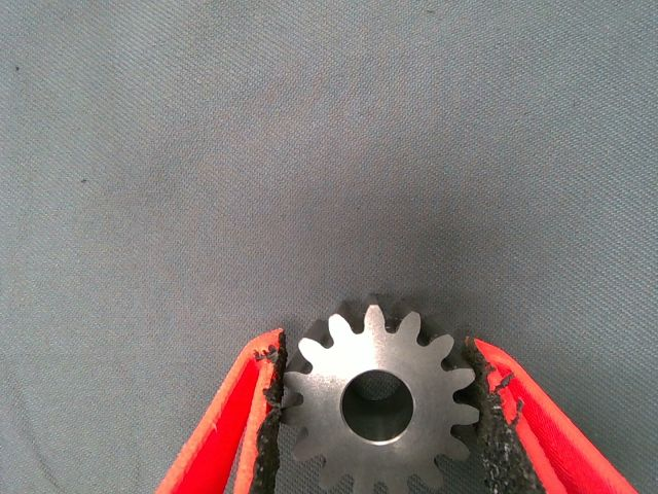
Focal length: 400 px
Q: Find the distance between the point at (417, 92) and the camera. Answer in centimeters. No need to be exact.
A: roughly 11 centimeters
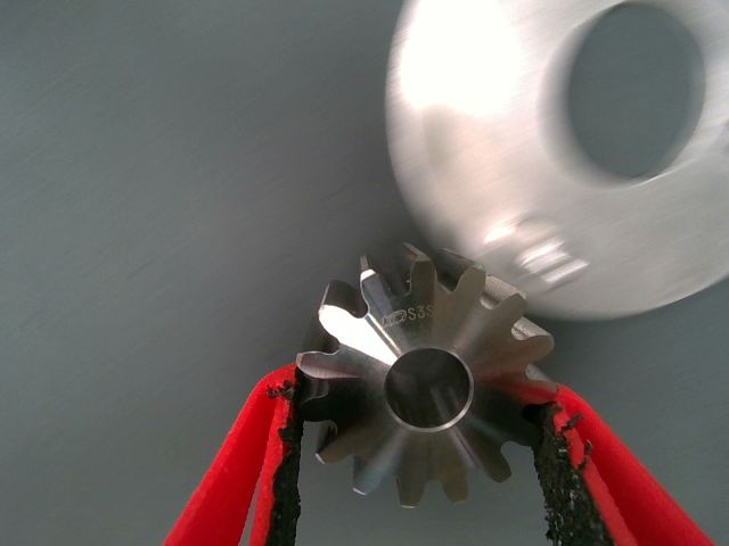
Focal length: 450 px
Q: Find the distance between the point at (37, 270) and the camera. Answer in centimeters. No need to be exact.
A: roughly 14 centimeters
